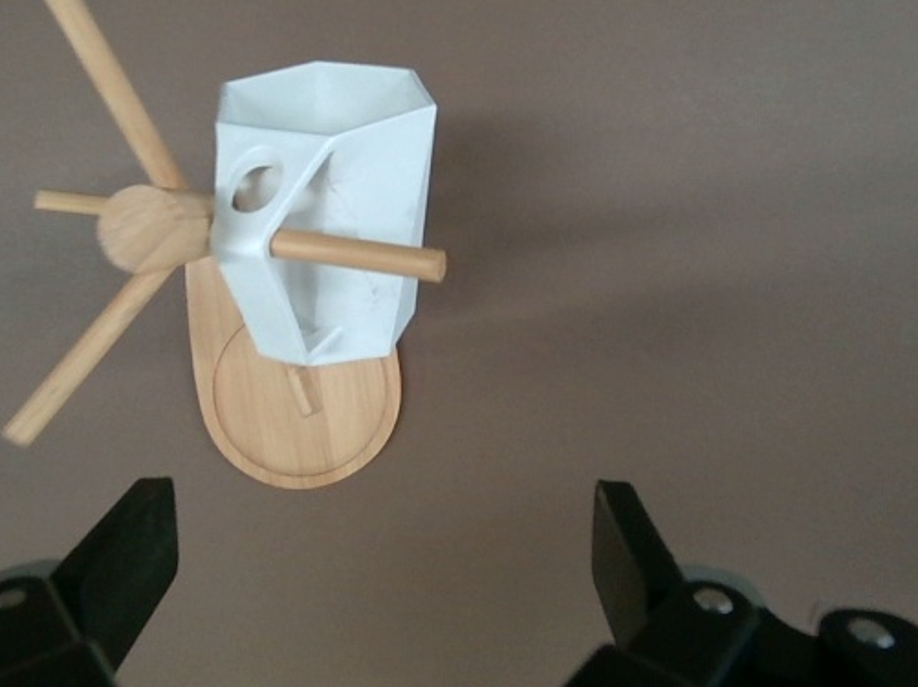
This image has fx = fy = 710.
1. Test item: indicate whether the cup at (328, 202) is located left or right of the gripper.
left
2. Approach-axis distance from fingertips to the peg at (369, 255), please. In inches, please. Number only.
2.2
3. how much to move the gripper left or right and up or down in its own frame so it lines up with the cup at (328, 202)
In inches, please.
0.9 left and 2.9 up
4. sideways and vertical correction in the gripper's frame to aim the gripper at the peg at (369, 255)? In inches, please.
0.3 left and 2.3 up
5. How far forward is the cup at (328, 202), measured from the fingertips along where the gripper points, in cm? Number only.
8.4
